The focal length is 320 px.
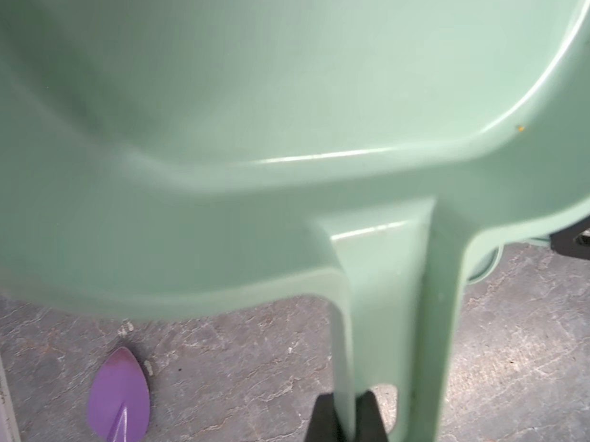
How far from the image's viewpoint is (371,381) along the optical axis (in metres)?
0.080

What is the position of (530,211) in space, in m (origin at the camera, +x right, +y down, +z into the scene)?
(0.048, -0.002, 0.060)

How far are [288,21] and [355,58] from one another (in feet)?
0.048

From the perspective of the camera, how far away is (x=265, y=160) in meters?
0.075

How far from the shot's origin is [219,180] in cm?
7.5

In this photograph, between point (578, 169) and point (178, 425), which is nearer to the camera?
point (578, 169)

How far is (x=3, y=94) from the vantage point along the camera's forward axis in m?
0.061

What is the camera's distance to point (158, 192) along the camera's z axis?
0.072 meters

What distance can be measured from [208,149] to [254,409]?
35.0 cm

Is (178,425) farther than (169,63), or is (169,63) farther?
(178,425)

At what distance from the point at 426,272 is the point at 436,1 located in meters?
0.052

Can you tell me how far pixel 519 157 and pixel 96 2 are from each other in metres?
0.089

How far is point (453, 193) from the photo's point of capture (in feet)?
0.216

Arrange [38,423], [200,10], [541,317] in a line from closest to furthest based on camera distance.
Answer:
[200,10] → [541,317] → [38,423]

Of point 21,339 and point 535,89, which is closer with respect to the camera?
point 535,89

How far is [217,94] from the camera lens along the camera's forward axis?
6.8cm

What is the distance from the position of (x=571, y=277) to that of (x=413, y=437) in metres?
0.334

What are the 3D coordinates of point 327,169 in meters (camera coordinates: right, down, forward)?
(0.008, -0.011, 0.075)

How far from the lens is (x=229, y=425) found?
1.178 feet

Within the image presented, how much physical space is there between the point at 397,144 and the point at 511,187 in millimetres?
27

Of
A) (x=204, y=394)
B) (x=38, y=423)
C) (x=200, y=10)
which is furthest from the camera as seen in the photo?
(x=38, y=423)

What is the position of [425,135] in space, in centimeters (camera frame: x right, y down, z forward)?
(3.2, -1.9, 7.5)

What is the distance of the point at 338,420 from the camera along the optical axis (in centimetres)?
7.8
